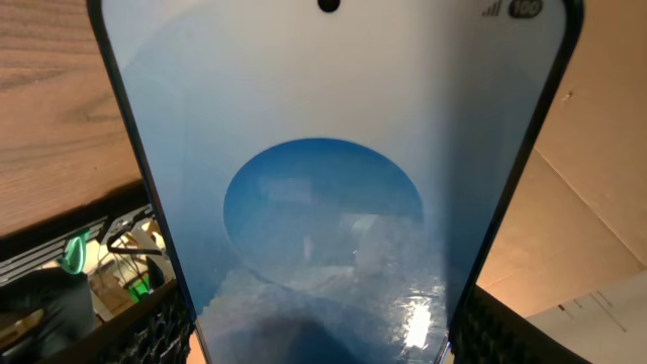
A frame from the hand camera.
[request] How do I get my jaws over to the phone? Need all three directions. Use meters. Just the number. Positive means right and up and forward.
[reply] [+0.003, +0.055, -0.008]
